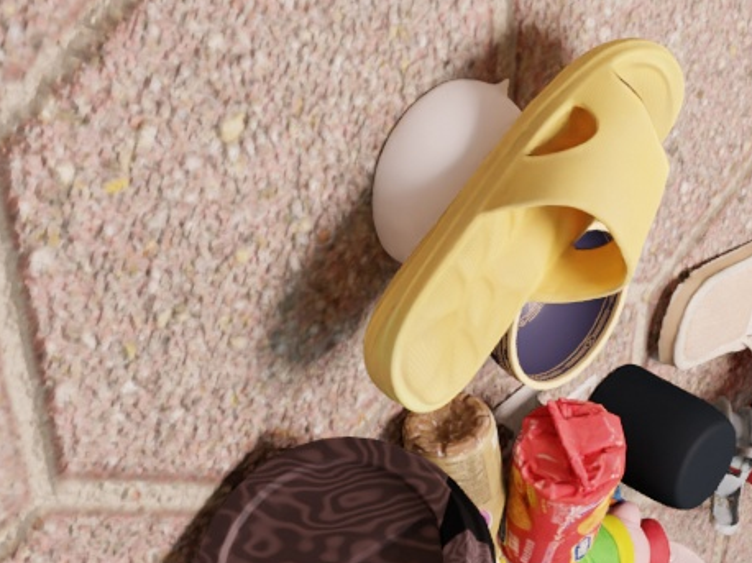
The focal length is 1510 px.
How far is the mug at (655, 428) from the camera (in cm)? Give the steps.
Edge pixels: (589, 397), (728, 469)
Actual size across the line of sight: about 12.0 cm
Size in the image = sqrt((728 - 589)^2 + (469 - 397)^2) = 157 px
Distance from the camera = focal length * actual size / size in the image = 1510 * 12.0 / 157 = 115.4 cm
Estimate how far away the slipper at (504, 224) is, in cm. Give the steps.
Edge pixels: (674, 56), (400, 406)
Actual size across the line of sight: about 24.6 cm
Size in the image = sqrt((674 - 400)^2 + (406 - 56)^2) = 444 px
Distance from the camera = focal length * actual size / size in the image = 1510 * 24.6 / 444 = 83.7 cm
